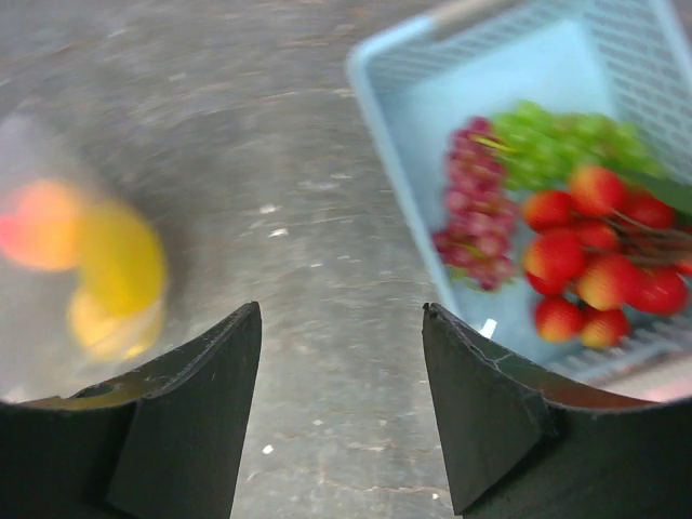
Input: Which direction, right or left, do you sweep the green leaf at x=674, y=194 to get it closer to the gripper, as the camera sees it?
Options: left | right
Output: left
Input: To slide the green leaf toward the centre of the photo, which side of it should you push on, left or right?
Options: left | right
Output: right
Input: Should a planner that only sees the right half of the picture be able to grasp the yellow fruit at x=121, y=251?
Options: yes | no
Output: no
